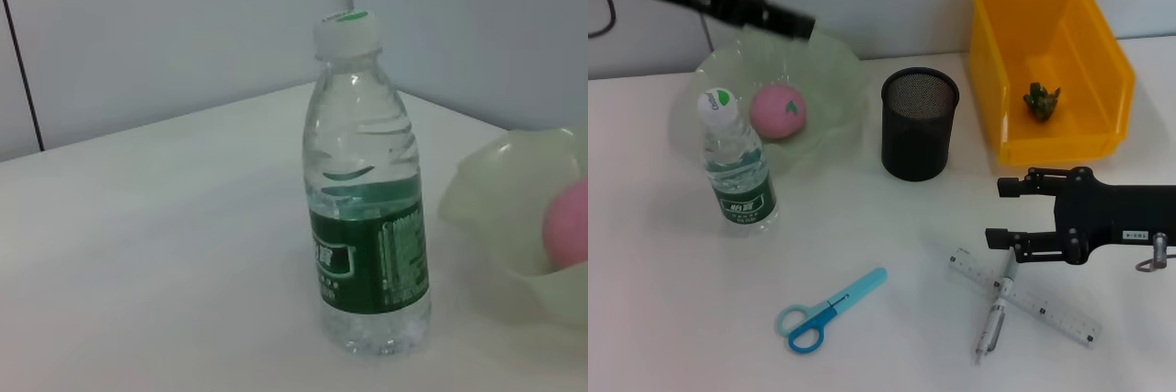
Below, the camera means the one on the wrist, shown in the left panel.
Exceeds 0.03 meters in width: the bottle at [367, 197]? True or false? True.
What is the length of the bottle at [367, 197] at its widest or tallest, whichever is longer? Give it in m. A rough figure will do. I'd put the bottle at [367, 197] at 0.18 meters.
